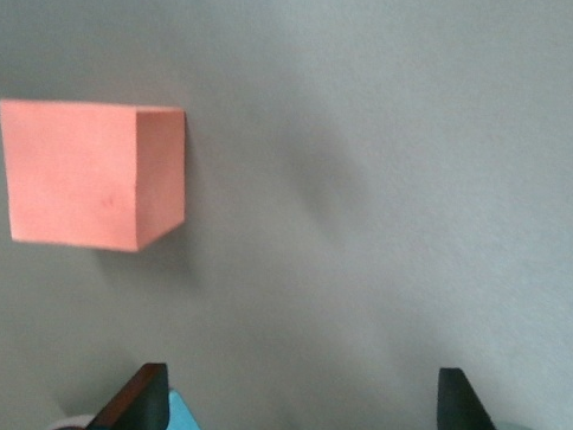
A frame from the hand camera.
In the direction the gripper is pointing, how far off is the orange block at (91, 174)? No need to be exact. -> approximately 4cm
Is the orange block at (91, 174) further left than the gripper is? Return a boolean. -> true
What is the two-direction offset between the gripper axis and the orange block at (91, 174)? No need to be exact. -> 9cm to the left and 8cm up
